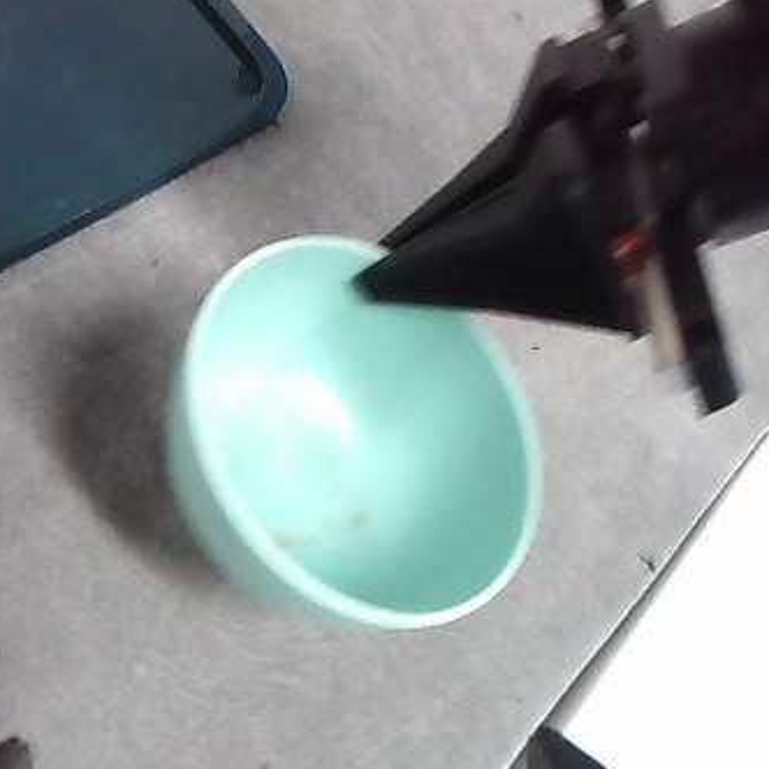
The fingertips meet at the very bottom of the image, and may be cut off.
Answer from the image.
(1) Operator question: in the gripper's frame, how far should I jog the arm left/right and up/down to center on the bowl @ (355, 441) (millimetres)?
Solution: Move 25 millimetres right and 38 millimetres down.
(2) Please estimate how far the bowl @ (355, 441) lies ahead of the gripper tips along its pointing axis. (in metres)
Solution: The bowl @ (355, 441) is 0.258 metres ahead.
